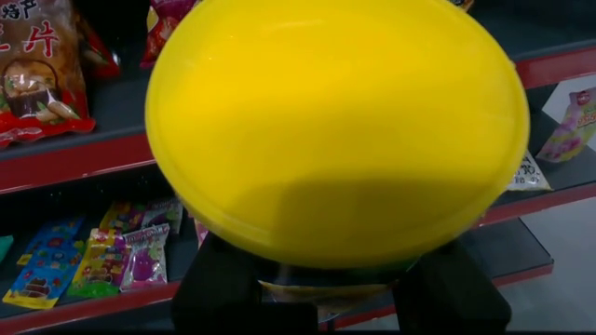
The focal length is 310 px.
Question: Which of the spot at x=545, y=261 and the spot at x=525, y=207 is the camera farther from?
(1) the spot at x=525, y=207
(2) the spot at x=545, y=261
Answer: 2

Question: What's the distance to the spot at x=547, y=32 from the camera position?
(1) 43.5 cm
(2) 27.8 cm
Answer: 1

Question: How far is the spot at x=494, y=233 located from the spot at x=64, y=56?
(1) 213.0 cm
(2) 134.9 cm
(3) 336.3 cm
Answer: 2

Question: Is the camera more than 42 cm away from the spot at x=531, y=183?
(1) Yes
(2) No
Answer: 1

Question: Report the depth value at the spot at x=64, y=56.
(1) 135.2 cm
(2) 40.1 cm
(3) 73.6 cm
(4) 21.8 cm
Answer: 2

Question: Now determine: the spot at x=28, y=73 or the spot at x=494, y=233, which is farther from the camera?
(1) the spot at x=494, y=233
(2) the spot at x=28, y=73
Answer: 1

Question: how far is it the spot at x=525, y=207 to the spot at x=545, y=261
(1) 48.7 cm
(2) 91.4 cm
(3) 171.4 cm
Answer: 1

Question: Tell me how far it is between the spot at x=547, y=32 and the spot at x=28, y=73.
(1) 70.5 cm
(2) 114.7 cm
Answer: 1

